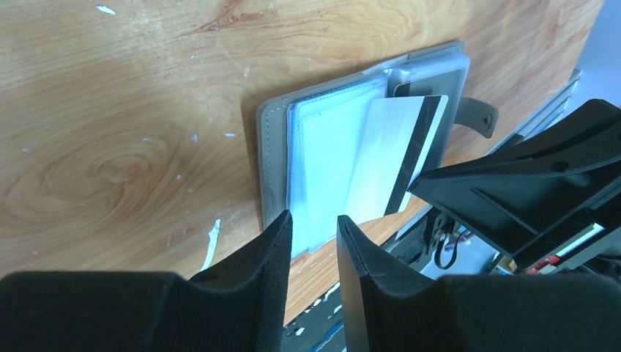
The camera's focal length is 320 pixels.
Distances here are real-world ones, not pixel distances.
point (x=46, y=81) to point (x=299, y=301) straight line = 19.1 centimeters
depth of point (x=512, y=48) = 26.9 centimeters
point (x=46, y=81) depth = 8.1 centimeters
